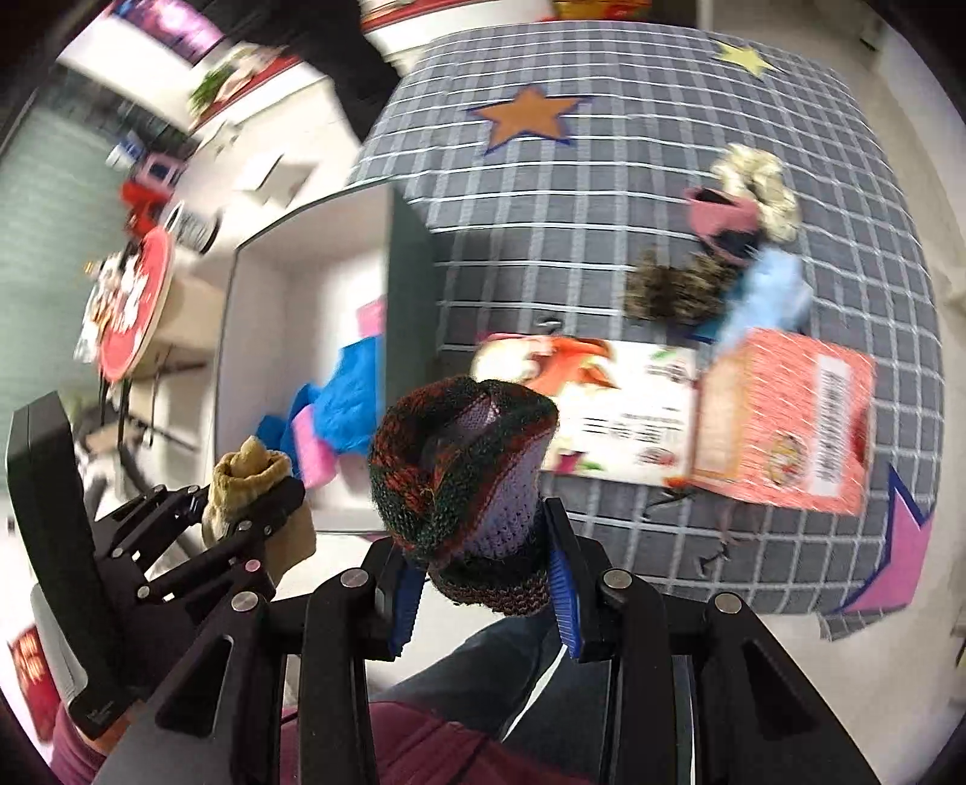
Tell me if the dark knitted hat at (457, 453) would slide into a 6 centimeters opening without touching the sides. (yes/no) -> yes
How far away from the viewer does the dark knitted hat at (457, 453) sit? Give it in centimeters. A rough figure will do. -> 9 centimeters
